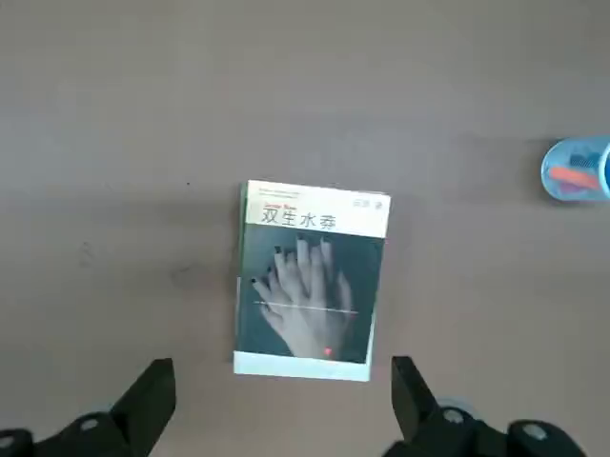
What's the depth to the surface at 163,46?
45.1 centimeters
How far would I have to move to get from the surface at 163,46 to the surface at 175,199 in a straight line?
18.9 centimeters
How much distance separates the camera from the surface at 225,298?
49.6 centimeters
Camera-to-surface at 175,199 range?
47.6 centimeters
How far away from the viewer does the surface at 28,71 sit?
44.7 centimeters
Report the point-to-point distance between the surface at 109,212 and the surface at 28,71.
19.3 centimeters
